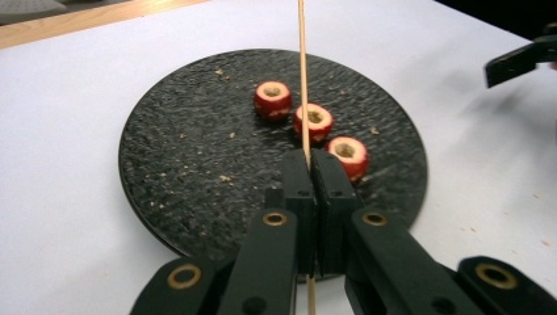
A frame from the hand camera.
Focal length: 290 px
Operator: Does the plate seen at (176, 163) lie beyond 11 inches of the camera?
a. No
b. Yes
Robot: a. No
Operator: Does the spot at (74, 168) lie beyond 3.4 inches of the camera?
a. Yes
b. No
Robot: a. Yes
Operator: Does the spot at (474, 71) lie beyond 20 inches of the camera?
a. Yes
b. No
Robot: b. No
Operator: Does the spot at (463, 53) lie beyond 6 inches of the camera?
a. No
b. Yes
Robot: b. Yes
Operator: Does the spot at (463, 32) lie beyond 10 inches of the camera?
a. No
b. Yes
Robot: b. Yes
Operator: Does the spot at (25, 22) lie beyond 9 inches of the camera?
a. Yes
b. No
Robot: a. Yes
